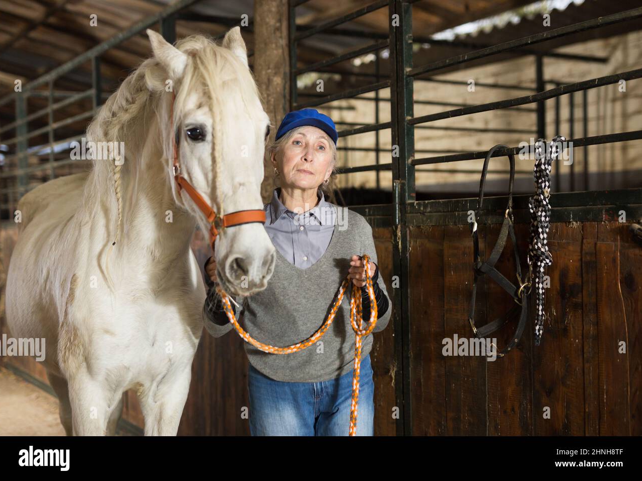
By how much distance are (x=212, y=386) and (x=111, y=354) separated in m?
1.56

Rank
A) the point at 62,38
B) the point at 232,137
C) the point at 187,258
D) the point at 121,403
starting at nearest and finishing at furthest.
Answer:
the point at 232,137, the point at 187,258, the point at 121,403, the point at 62,38

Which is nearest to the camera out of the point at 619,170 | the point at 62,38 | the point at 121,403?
the point at 121,403

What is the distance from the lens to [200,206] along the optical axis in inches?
51.2

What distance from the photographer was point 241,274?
1202mm

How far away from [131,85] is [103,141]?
19cm

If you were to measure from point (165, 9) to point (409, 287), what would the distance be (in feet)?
8.90

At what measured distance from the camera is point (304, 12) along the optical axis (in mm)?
5035

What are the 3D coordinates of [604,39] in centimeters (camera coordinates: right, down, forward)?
(318, -225, 595)

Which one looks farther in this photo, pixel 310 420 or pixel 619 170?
pixel 619 170

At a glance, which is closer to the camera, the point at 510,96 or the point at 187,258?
the point at 187,258

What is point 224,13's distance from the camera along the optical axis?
5.12m

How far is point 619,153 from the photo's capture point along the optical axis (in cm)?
580

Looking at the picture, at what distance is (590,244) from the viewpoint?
5.06ft

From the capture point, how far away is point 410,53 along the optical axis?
2.18 meters

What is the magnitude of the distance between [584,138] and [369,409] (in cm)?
99

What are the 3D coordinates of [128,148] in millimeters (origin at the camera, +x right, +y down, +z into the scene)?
(-590, -282, 1623)

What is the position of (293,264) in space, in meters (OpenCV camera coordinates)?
(-0.08, 0.07, 1.47)

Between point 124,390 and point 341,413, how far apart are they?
739mm

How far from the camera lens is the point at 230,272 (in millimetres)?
1199

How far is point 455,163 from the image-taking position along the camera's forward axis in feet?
23.2

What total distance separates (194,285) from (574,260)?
1.20 m

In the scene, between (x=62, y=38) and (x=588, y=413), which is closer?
(x=588, y=413)
